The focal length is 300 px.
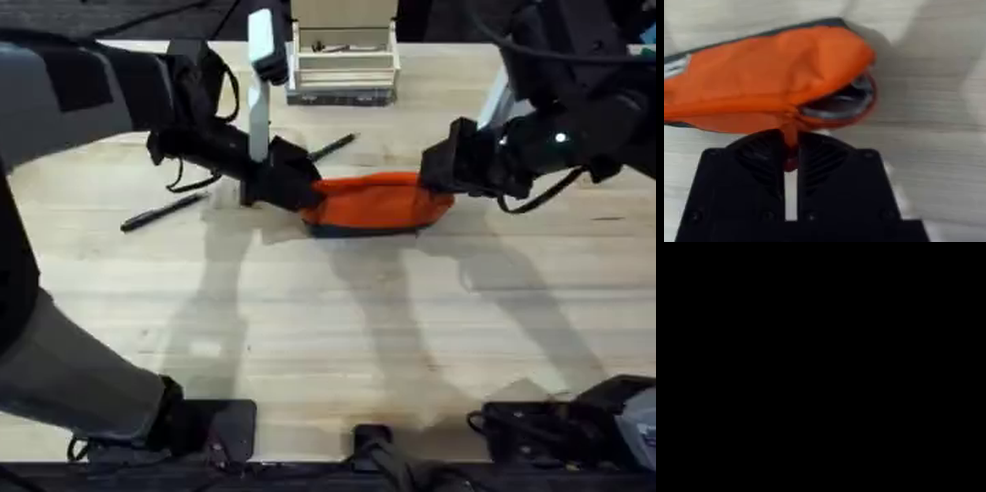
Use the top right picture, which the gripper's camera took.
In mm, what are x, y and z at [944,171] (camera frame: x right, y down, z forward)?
(104, 44, 284)

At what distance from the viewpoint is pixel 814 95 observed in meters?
0.200

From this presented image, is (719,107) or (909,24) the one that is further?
(909,24)

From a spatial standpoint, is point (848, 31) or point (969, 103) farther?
point (969, 103)

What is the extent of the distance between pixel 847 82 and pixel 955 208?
0.169 m

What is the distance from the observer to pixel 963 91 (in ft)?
0.851

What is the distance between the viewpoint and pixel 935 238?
1.008ft

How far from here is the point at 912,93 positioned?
10.55 inches

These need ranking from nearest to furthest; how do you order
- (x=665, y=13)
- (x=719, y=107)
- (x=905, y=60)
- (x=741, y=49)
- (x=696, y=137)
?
1. (x=719, y=107)
2. (x=741, y=49)
3. (x=905, y=60)
4. (x=665, y=13)
5. (x=696, y=137)

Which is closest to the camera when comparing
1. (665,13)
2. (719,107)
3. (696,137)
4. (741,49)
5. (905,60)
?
(719,107)

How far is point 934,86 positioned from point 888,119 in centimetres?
4.6

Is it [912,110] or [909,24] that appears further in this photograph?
[912,110]

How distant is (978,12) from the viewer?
23.9 cm

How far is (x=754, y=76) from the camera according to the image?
0.210 meters

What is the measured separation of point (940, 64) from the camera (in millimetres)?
256

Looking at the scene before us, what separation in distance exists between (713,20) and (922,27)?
190 millimetres

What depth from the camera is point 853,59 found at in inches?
8.23

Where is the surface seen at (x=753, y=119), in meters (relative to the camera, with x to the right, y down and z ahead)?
(-0.051, -0.001, 0.213)

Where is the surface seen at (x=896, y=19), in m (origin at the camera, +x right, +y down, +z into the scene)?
(0.057, -0.082, 0.251)

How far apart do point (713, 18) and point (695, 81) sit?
89mm

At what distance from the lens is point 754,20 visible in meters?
0.275

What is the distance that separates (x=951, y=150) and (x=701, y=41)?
10.03 inches
